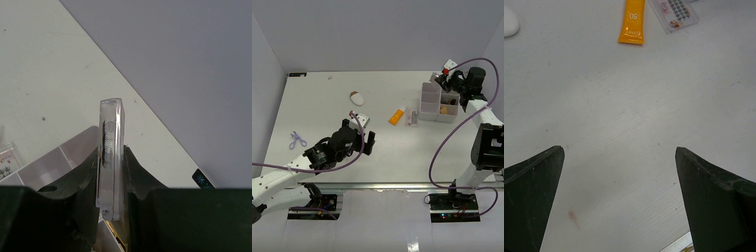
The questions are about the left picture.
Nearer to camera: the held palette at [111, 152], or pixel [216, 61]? held palette at [111, 152]
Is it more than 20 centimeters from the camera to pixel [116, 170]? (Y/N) N
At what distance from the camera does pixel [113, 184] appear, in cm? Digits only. 11.2
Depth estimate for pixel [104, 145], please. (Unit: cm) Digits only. 11.6
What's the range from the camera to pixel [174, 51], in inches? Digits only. 14.9
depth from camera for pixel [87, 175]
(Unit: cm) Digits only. 9.2
